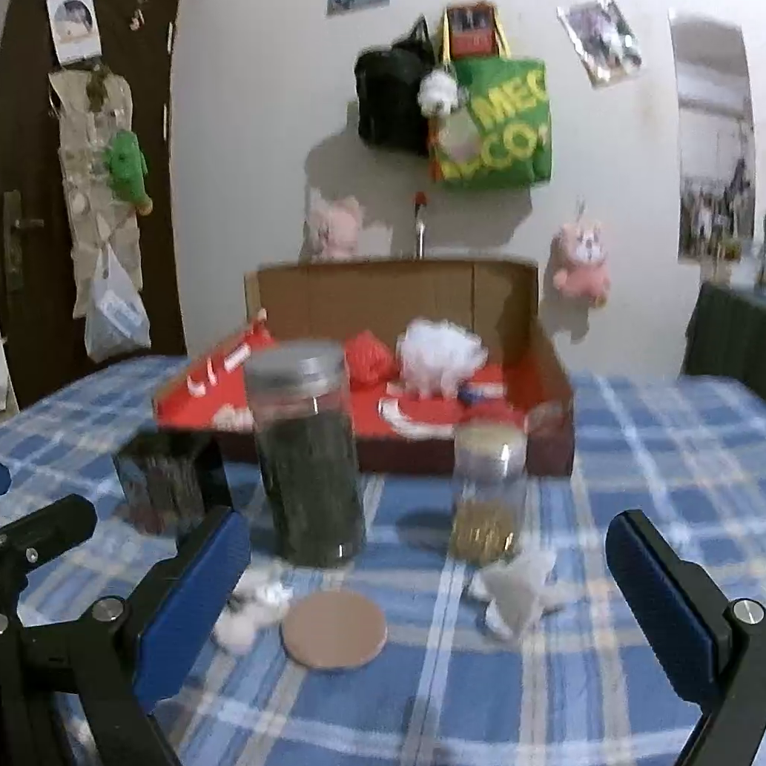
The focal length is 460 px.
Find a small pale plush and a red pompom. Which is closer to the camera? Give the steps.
Small pale plush: pixel (336, 221), depth: about 131.5 cm
Red pompom: pixel (373, 365), depth: about 51.1 cm
Compare the depths: 51.1 < 131.5
Answer: red pompom
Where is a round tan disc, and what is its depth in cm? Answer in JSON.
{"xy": [331, 629], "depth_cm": 20.7}
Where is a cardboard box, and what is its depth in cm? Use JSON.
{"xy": [492, 298], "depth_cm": 55.5}
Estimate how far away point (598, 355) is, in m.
1.422
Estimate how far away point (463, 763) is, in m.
0.139
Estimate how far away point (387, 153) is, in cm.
129.7
